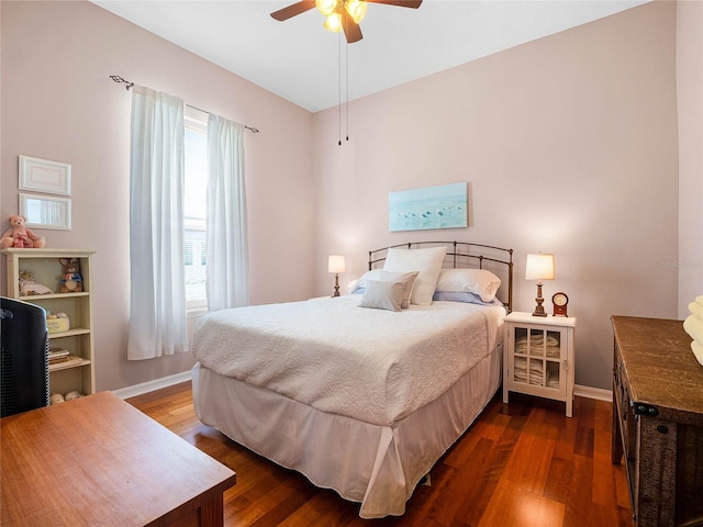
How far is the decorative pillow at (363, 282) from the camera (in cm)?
334.4
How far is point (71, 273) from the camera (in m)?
2.34
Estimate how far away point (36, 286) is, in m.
2.15
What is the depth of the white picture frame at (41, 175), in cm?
230.1
